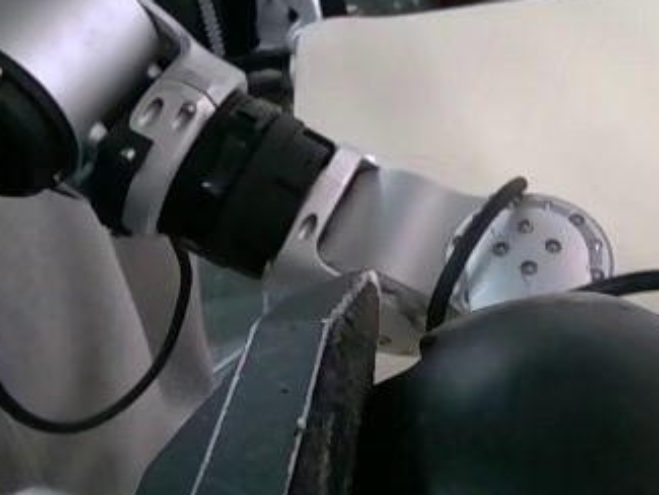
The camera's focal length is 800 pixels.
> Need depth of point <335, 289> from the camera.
91 millimeters
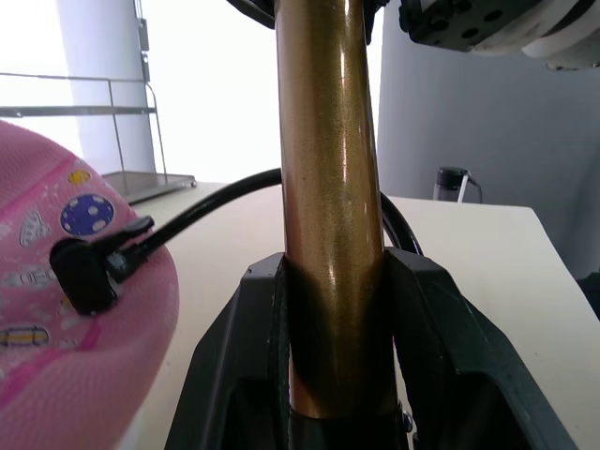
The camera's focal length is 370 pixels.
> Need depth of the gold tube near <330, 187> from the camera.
90 millimeters
